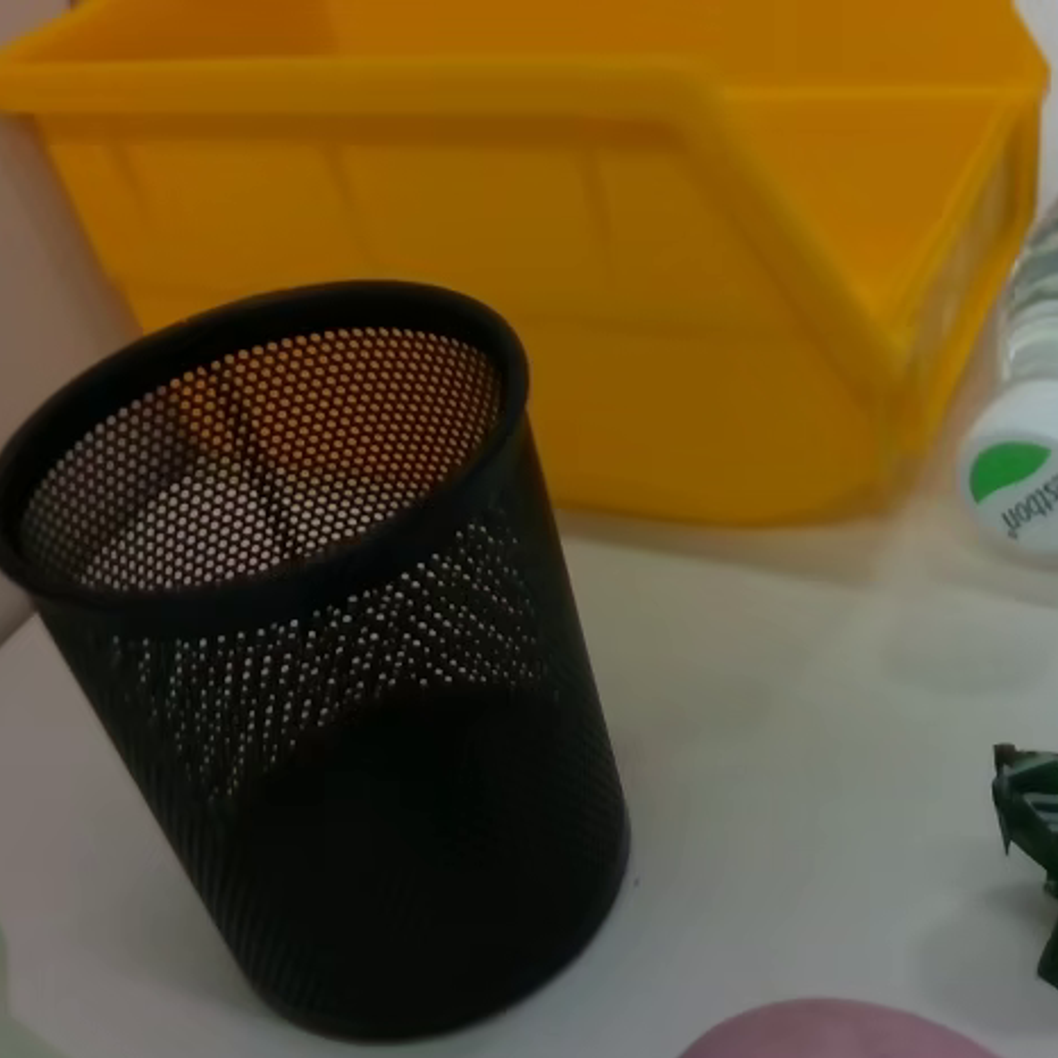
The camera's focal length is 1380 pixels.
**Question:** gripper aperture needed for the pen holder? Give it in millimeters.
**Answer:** 76 mm.

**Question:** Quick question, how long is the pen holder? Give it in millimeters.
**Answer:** 129 mm.

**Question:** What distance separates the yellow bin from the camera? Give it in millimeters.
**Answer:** 290 mm.

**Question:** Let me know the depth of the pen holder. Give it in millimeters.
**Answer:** 200 mm.

